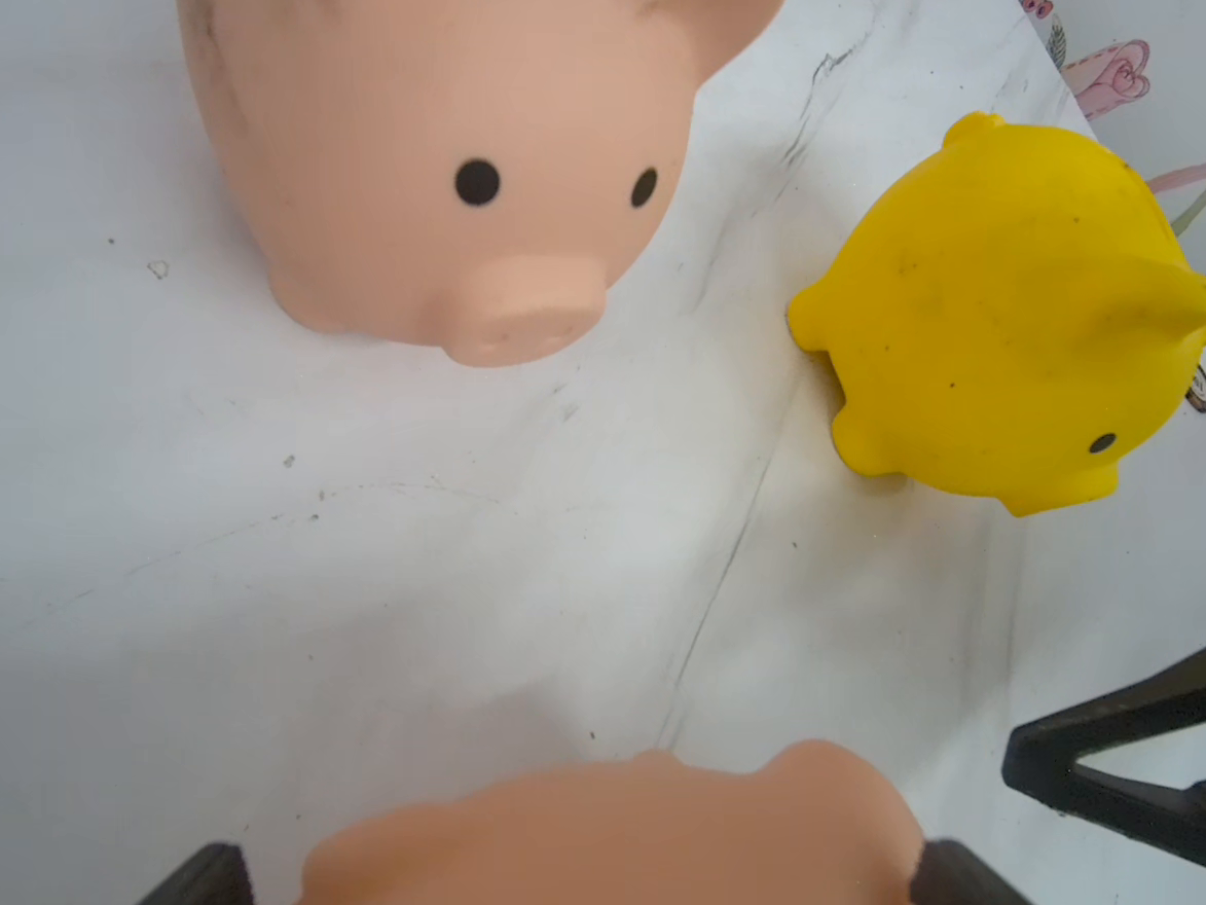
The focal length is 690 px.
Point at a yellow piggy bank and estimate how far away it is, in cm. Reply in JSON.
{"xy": [1014, 315], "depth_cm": 19.3}
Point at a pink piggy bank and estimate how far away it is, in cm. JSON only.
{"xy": [451, 58], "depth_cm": 10.6}
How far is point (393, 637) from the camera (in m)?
0.161
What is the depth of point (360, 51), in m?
0.105
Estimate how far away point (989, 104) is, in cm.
43.0
